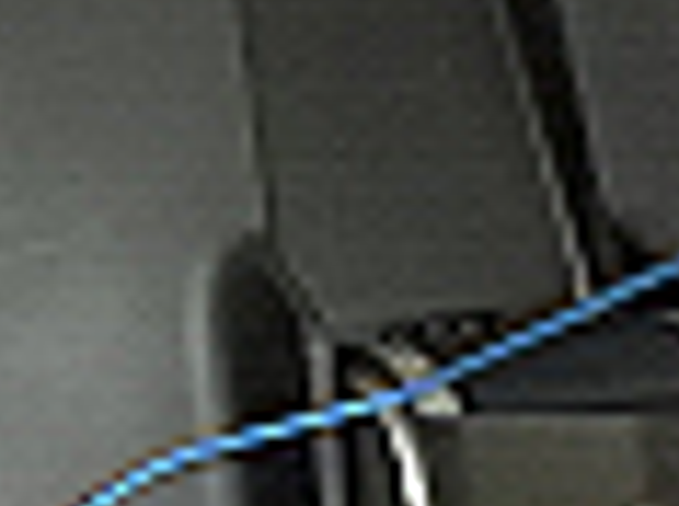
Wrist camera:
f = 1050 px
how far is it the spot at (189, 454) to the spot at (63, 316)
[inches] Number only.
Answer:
3.1
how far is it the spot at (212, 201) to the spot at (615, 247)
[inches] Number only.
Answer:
8.8
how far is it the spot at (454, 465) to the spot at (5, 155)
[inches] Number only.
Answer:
8.8
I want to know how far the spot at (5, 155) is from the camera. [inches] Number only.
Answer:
17.0
